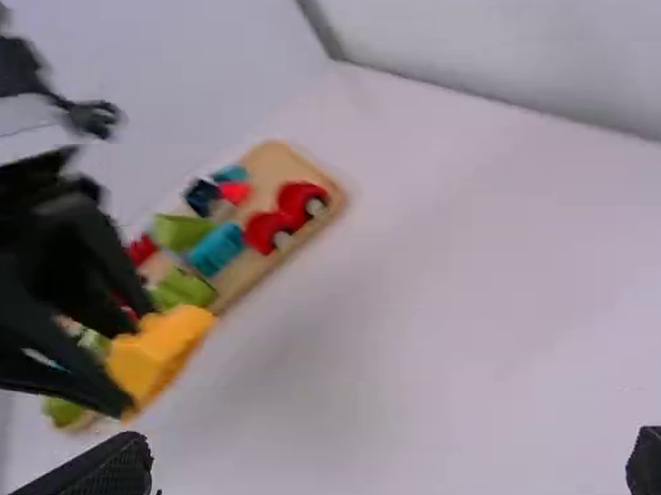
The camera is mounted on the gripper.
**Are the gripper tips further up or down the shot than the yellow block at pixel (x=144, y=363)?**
down

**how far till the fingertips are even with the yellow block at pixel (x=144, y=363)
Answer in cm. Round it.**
9

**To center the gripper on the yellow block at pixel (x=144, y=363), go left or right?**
left

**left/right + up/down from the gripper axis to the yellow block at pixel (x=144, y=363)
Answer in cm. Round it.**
left by 10 and down by 4

